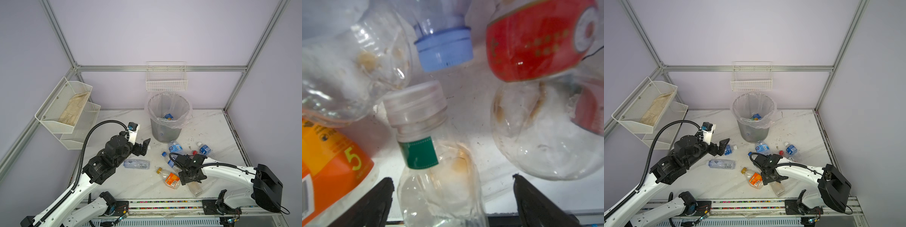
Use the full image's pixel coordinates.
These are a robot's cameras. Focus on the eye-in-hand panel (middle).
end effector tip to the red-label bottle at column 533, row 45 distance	9.6 cm.
